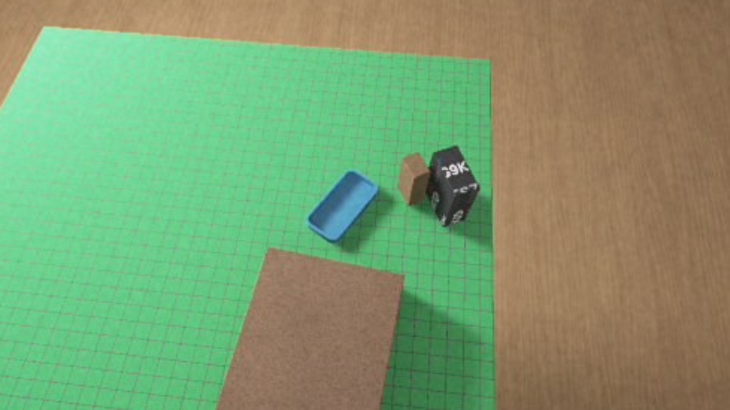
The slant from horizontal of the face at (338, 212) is 0 degrees.
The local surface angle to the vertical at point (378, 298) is 90 degrees.
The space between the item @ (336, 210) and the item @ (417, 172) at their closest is 0.021 m.
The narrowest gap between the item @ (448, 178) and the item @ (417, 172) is 0.006 m.
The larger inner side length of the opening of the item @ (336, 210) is 0.071 m.
